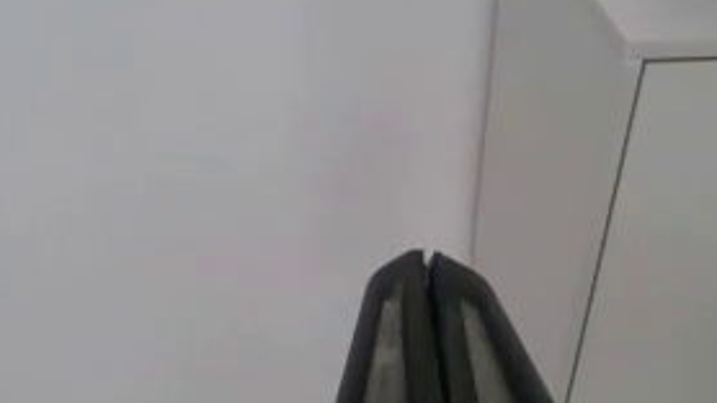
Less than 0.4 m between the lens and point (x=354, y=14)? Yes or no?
no

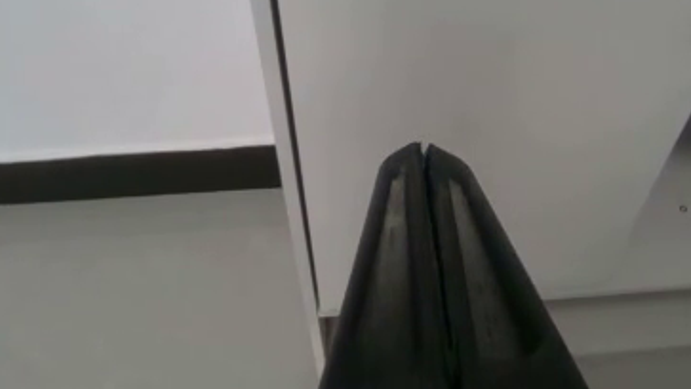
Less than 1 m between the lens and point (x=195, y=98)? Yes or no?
yes

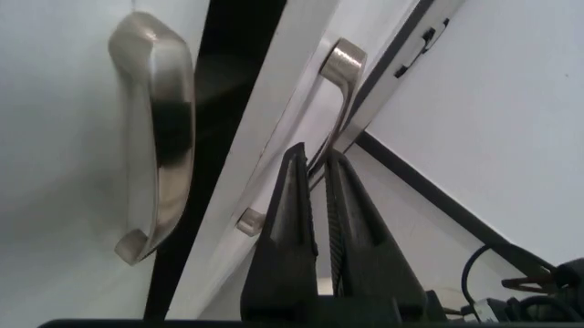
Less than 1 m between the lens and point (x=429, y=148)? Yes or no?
yes

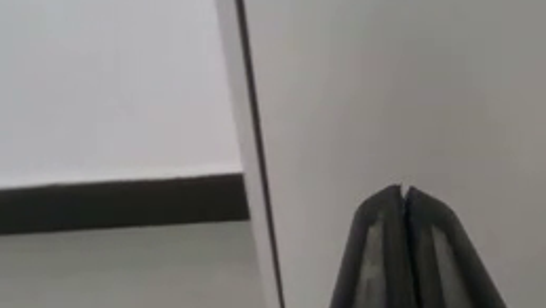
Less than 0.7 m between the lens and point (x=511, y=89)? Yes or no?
yes

